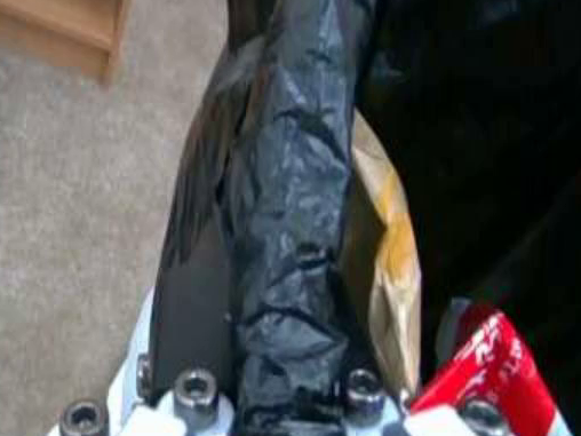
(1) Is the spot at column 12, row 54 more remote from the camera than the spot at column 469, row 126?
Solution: Yes
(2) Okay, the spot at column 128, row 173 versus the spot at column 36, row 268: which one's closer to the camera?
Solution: The spot at column 36, row 268
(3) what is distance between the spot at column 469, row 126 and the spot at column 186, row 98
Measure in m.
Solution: 0.81 metres
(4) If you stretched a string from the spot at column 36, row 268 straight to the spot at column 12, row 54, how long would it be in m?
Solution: 0.31 metres
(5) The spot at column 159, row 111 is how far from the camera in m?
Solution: 0.95 metres
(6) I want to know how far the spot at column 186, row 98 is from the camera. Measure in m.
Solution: 1.00 metres
